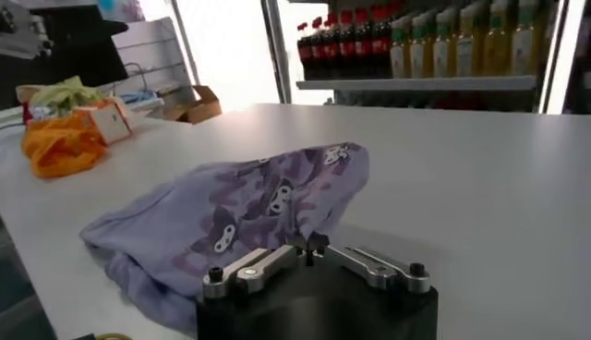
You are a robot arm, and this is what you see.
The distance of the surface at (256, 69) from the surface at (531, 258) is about 2.44 metres.
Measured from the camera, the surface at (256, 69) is 2.45 metres away.
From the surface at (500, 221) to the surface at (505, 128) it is 0.22 metres.
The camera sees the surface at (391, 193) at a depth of 0.35 metres.
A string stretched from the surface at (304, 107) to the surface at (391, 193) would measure 0.43 metres.
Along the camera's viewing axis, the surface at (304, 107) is 0.73 metres out.
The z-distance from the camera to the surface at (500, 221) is 0.28 metres.
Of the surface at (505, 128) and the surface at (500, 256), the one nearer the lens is the surface at (500, 256).
